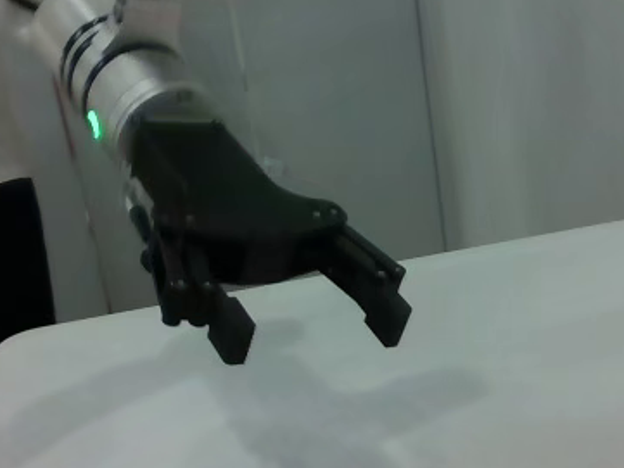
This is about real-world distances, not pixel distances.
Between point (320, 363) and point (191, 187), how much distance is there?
31.3 cm

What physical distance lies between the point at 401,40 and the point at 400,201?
13.25 inches

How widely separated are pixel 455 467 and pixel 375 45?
1652mm

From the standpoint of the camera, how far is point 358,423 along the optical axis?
662mm

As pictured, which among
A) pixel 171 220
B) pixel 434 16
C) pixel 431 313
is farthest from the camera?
pixel 434 16

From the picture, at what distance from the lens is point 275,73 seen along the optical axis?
7.118 ft

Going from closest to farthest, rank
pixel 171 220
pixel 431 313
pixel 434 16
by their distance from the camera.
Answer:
pixel 171 220, pixel 431 313, pixel 434 16

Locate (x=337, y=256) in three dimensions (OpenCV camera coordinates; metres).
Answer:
(0.012, 0.010, 0.485)

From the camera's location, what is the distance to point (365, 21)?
215.5 cm

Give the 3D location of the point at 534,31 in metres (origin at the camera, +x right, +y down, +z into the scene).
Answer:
(0.329, -0.298, 1.550)

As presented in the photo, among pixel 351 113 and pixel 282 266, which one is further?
pixel 351 113

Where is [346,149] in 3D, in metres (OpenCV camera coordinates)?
(0.073, -0.179, 2.212)

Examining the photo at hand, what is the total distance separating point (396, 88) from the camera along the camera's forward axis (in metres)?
2.183

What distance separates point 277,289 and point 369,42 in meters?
1.324

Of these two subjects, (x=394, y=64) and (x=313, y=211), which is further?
(x=394, y=64)

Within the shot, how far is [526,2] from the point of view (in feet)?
5.125

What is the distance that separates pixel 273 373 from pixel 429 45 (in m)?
1.454

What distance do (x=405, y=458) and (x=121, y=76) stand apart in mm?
272

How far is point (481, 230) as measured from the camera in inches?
76.92

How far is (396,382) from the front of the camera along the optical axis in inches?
28.17

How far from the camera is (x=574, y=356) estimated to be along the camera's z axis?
2.379ft

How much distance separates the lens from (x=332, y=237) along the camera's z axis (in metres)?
0.485
